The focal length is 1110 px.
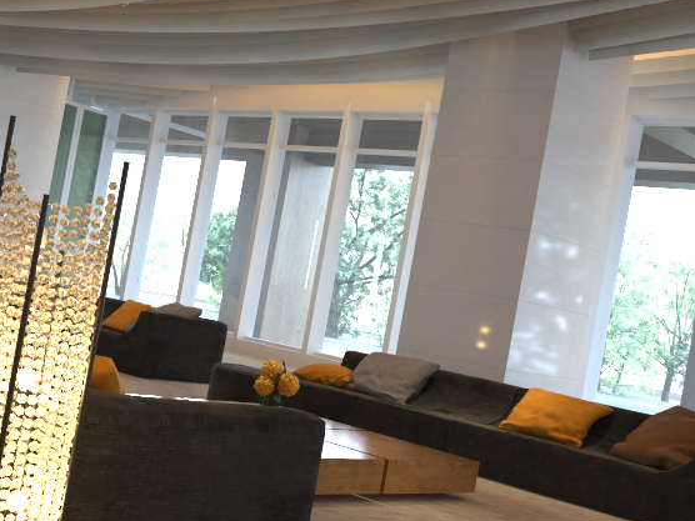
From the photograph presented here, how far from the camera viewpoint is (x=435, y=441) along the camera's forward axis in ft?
23.9

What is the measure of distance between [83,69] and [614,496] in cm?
1136

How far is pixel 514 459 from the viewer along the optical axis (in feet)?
22.5

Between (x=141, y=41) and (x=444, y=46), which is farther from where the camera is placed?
(x=141, y=41)

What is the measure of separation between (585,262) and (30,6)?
6.56 m

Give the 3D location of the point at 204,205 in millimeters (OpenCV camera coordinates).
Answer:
(-2164, -829, 16715)

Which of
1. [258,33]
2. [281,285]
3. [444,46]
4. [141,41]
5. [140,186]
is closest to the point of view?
[444,46]

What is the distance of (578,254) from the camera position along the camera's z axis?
10.4 m

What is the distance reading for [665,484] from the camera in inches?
244

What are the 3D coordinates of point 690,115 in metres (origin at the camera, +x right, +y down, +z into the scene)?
(3.55, -1.50, 11.63)

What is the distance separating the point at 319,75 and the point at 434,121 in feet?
5.57

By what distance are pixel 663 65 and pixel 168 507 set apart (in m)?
9.54

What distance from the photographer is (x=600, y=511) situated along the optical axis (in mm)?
6479

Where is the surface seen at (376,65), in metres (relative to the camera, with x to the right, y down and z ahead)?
(0.32, -2.16, 12.36)

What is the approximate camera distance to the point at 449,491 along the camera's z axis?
19.1 ft

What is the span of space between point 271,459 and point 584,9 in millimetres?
6467

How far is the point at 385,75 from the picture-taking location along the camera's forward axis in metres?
12.3

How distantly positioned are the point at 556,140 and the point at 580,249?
113 cm

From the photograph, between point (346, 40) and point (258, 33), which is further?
point (258, 33)

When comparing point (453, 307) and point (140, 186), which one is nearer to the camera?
point (453, 307)

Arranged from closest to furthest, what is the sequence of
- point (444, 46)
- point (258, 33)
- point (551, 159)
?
1. point (551, 159)
2. point (444, 46)
3. point (258, 33)

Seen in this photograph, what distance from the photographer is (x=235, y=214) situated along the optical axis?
16340 mm

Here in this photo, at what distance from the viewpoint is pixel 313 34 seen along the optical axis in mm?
11862
